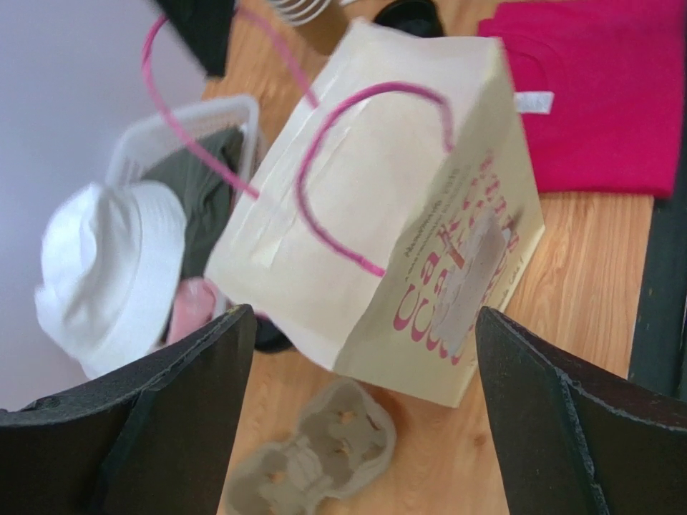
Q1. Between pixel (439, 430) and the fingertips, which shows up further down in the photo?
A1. pixel (439, 430)

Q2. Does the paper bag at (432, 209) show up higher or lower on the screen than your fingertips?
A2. higher

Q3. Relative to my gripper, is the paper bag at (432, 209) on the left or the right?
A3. right

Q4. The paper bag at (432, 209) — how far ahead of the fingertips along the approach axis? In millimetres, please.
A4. 101

